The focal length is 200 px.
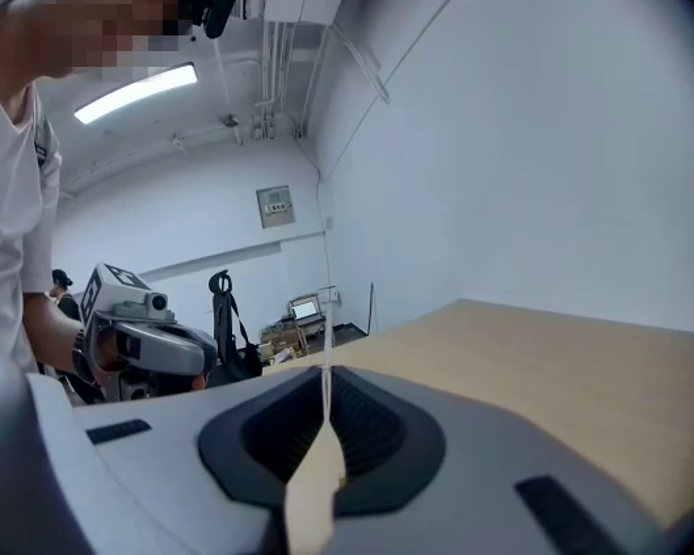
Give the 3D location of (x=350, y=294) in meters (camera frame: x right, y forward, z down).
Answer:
(0.050, 2.419, 0.208)

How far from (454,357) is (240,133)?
3.153 meters

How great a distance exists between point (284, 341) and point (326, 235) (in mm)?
1507

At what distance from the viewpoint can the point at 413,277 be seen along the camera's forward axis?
130.8cm

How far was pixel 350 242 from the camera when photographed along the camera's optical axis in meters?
2.105

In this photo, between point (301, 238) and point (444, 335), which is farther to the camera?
point (301, 238)

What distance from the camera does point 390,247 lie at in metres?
1.469

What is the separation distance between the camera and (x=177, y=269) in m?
2.114

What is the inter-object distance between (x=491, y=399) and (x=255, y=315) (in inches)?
105.25

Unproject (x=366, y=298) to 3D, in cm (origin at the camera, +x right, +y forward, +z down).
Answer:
(20.7, 206.8, 21.9)

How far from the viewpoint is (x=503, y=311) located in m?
0.686

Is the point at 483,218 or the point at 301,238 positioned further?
the point at 301,238

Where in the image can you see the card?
[327, 320]

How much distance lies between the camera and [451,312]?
2.710ft

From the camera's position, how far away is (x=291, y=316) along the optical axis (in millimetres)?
2501

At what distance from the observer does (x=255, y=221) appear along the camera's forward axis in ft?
7.739

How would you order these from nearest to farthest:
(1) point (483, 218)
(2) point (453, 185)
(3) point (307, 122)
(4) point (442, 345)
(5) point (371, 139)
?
(4) point (442, 345) < (1) point (483, 218) < (2) point (453, 185) < (5) point (371, 139) < (3) point (307, 122)

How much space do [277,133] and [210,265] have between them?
2086 millimetres
